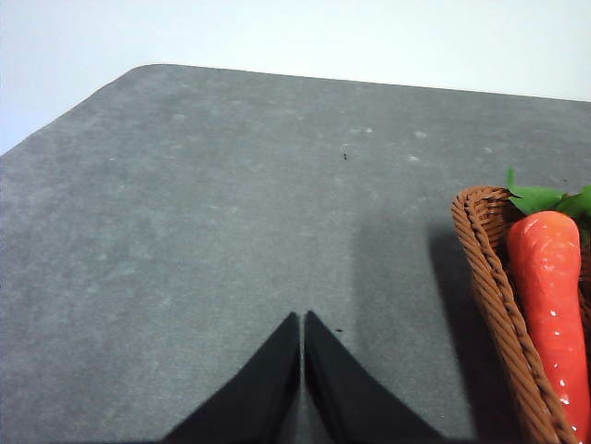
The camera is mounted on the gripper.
[request] Distance of pixel 327,201 from the lens? Roughly is fine. Reply in plain English.
[reply] The distance from the camera to pixel 327,201 is 0.40 m.
[request] From the camera, how far is the grey counter seen at 231,211? Roughly is fine. Reply in plain English.
[reply] The grey counter seen at 231,211 has a depth from the camera of 0.37 m.
[request] Which sits further from the lens, pixel 227,184 or pixel 65,234? Reply in plain English.
[reply] Between pixel 227,184 and pixel 65,234, the one that lies farther from the camera is pixel 227,184.
[request] What's the depth of pixel 145,296 in this frame? Roughly is fine. Reply in plain English.
[reply] From the viewpoint of this photo, pixel 145,296 is 0.29 m away.
[request] Which one is more in the foreground, pixel 266,119 or pixel 136,162? Reply in plain English.
[reply] Comparing pixel 266,119 and pixel 136,162, the smaller distance from the camera belongs to pixel 136,162.
[request] Along the viewing direction, how far away is pixel 481,183? Roughly is fine. Reply in plain English.
[reply] The range from the camera to pixel 481,183 is 0.44 m.
[request] How far from pixel 481,183 is the grey counter seen at 231,211? Roughly is fine. Reply in plain English.
[reply] The grey counter seen at 231,211 and pixel 481,183 are 0.26 m apart.
[request] Find the distance between pixel 145,296 and pixel 266,119. Roughly is fine. Reply in plain English.
[reply] Measured in 3D, the distance from pixel 145,296 to pixel 266,119 is 0.33 m.
